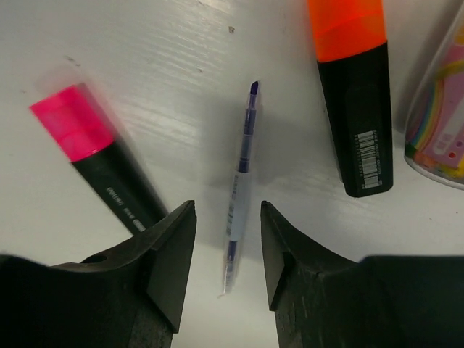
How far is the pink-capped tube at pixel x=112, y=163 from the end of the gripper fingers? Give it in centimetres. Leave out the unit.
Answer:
6.3
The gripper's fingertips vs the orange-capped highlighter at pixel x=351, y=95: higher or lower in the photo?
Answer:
Lower
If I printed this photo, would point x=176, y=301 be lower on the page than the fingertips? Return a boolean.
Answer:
True
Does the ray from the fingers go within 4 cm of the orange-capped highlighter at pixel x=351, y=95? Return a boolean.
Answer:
False
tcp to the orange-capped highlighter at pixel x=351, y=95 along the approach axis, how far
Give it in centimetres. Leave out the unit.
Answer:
1.9
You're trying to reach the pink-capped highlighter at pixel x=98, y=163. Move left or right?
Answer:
left
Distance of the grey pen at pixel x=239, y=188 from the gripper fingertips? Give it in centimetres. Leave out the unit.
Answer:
1.8
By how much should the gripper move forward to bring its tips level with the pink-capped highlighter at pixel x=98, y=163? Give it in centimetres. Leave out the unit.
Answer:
1.4
